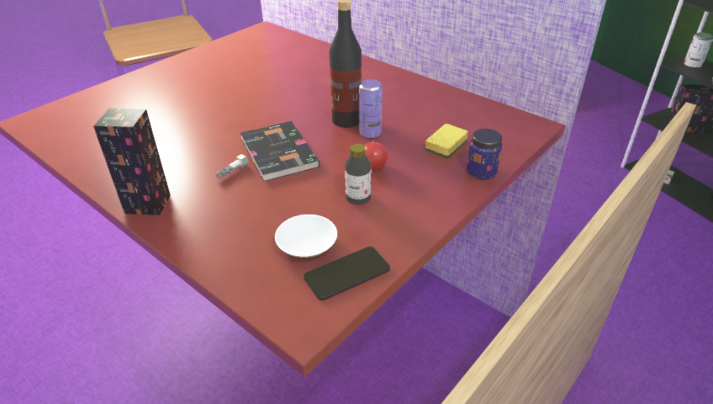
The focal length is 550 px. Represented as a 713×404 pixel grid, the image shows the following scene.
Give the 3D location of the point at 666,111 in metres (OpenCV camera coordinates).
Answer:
(1.351, -0.394, 2.395)

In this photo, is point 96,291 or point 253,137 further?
point 96,291

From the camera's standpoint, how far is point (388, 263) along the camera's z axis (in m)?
0.998

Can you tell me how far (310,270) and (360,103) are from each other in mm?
474

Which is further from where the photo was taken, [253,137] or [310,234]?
[253,137]

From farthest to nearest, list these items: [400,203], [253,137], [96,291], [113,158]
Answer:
[96,291] → [253,137] → [400,203] → [113,158]

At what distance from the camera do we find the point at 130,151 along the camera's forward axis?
101.5 cm

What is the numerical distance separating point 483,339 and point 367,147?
2.935ft

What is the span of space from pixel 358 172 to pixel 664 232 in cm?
163.4

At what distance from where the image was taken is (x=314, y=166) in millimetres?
1232

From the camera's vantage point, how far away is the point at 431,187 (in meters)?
1.173

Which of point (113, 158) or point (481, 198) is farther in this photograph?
point (481, 198)

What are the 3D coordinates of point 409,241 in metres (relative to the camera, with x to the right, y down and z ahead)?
(0.101, 0.074, 1.042)

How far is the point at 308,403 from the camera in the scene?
5.259ft

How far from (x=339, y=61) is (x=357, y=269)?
52.9 cm

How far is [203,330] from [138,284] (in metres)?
0.351

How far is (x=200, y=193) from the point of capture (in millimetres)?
1166

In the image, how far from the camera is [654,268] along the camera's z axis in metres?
2.014

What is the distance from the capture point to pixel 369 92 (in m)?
1.245

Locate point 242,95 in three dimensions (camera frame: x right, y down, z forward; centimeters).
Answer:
(-31.3, -29.2, 150.7)

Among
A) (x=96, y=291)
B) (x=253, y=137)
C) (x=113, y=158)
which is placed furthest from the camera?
(x=96, y=291)

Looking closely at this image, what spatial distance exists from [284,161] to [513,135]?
1.819 feet

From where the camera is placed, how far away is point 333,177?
120.6cm
